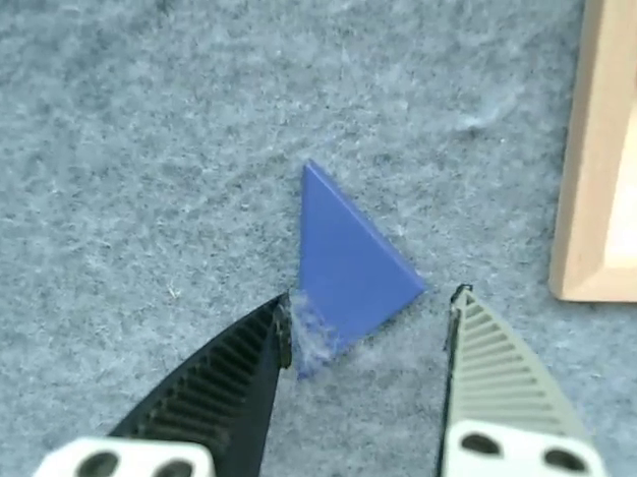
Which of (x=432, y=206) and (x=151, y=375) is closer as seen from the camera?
(x=432, y=206)

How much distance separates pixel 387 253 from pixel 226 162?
0.165ft

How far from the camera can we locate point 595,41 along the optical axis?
10.4 cm

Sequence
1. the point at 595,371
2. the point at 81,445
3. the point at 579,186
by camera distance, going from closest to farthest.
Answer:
the point at 81,445
the point at 579,186
the point at 595,371

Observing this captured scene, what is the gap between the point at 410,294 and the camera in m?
0.125

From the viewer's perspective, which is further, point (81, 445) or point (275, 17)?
point (275, 17)

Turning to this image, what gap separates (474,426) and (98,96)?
11.9cm

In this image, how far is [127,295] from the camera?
0.140m

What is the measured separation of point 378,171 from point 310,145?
0.019m

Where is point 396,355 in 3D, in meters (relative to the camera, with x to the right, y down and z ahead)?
(0.024, 0.036, 0.140)

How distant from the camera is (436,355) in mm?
139

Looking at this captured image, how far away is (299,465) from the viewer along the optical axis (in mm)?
155

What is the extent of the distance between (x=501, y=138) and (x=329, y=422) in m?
0.100

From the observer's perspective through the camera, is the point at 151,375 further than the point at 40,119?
Yes

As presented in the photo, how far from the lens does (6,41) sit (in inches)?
4.73

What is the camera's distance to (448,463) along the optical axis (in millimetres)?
70

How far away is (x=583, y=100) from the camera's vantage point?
11.0 cm

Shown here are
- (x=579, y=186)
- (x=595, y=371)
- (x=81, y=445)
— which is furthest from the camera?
(x=595, y=371)

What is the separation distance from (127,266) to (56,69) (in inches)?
2.23

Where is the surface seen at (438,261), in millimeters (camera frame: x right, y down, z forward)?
(34, 7, 130)

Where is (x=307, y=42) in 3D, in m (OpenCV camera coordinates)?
(-0.003, -0.049, 0.115)

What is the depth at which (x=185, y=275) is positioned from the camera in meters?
0.136
